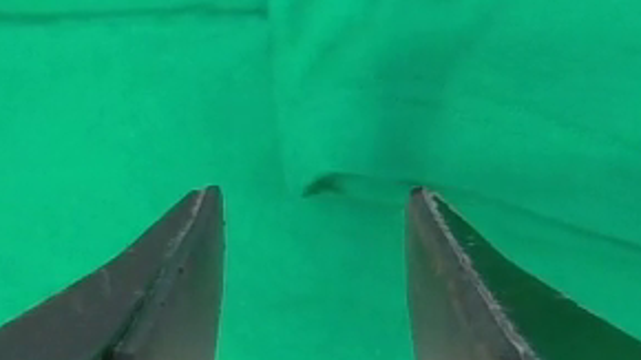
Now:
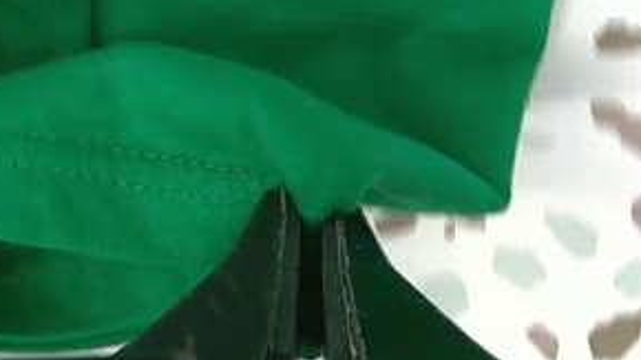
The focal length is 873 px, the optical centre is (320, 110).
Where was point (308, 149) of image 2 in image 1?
moved
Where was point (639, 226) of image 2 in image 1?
out of view
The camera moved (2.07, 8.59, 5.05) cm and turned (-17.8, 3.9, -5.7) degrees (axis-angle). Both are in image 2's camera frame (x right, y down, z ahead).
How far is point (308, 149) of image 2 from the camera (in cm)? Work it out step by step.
Same point in image 1: it moved, so can't triangulate
Depth ≈ 14.4 cm
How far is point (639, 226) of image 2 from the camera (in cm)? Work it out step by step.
Same point in image 1: out of view, so can't triangulate
Depth ≈ 22.4 cm
